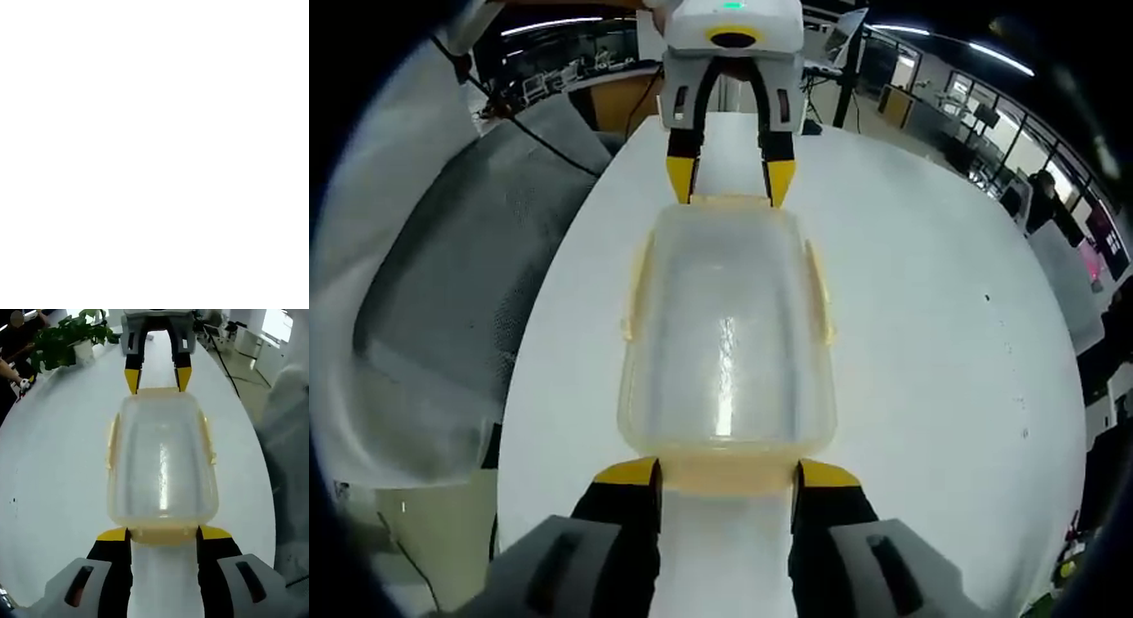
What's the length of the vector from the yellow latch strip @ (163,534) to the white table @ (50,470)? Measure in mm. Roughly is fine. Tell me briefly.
Approximately 262 millimeters.

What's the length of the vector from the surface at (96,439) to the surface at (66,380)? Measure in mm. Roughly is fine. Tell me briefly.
Approximately 402 millimeters.

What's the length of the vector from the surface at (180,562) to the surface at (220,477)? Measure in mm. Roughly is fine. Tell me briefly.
Approximately 144 millimeters.

